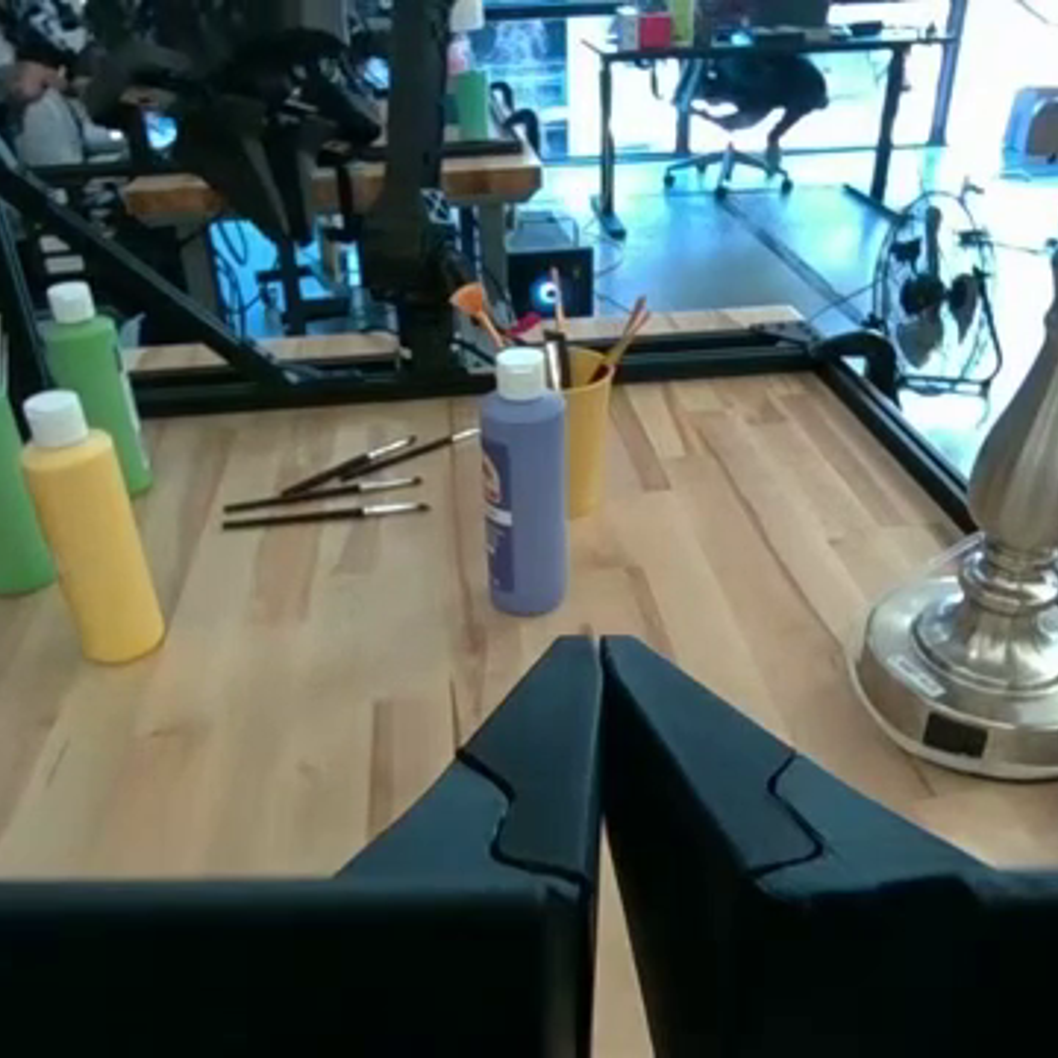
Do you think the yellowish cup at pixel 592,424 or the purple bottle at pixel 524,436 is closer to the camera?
Looking at the yellowish cup at pixel 592,424 and the purple bottle at pixel 524,436, the camera sits closer to the purple bottle.

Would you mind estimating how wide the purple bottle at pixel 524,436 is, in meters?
The purple bottle at pixel 524,436 is approximately 0.046 meters in width.

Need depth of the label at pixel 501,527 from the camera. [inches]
In camera coordinates, the label at pixel 501,527 has a depth of 22.4 inches.

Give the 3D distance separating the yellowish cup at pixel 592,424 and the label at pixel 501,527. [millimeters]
In the real scene, the yellowish cup at pixel 592,424 and the label at pixel 501,527 are separated by 123 millimeters, point to point.

